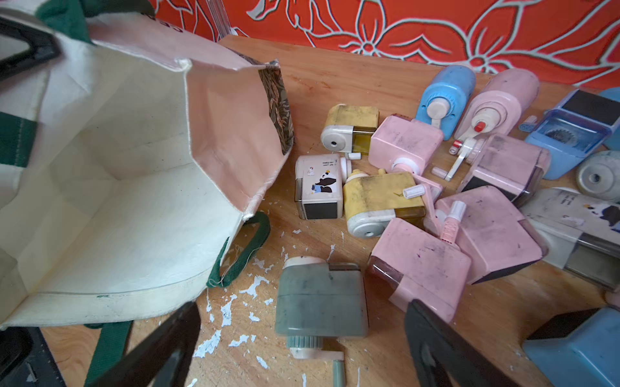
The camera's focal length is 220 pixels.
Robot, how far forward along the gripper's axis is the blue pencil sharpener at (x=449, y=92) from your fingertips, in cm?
About 25 cm.
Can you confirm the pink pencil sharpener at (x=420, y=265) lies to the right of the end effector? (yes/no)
Yes
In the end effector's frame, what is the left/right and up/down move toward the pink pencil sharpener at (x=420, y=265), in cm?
Right 11 cm / down 6 cm.
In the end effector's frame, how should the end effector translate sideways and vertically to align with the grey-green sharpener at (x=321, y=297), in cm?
Right 1 cm / down 8 cm.
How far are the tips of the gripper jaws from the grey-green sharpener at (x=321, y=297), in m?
Roughly 0.11 m.
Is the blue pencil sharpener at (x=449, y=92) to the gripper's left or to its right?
Right!
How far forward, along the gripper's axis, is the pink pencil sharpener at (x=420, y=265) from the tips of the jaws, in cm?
Approx. 9 cm.
